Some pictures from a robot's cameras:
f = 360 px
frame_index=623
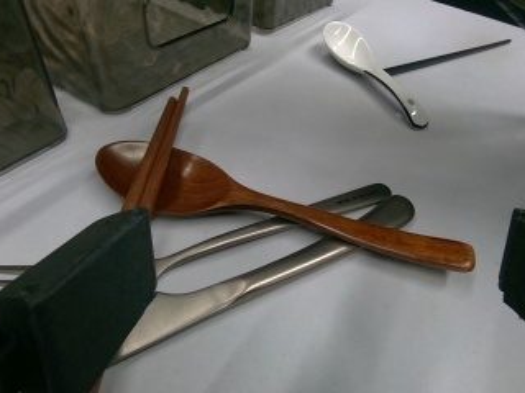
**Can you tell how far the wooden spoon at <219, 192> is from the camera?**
approx. 17 cm

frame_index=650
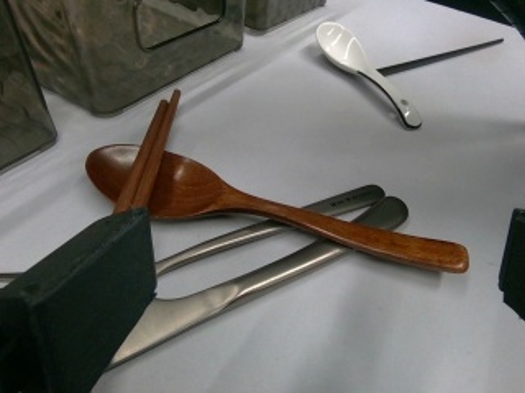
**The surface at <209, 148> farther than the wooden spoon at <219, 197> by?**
approx. 4 cm

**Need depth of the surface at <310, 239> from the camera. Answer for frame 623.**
approx. 17 cm

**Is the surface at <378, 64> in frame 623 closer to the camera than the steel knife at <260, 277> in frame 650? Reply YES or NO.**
NO

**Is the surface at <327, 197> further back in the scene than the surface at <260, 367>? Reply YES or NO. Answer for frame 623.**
YES

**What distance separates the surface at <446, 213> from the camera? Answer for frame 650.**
approx. 20 cm

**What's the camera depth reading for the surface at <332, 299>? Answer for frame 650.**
approx. 15 cm

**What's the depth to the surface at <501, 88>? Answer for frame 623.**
approx. 31 cm

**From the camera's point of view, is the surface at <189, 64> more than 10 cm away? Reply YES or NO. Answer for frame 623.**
YES

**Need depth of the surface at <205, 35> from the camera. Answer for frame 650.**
approx. 26 cm

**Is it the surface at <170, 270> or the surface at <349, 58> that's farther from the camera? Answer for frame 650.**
the surface at <349, 58>

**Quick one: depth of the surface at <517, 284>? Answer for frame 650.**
approx. 7 cm

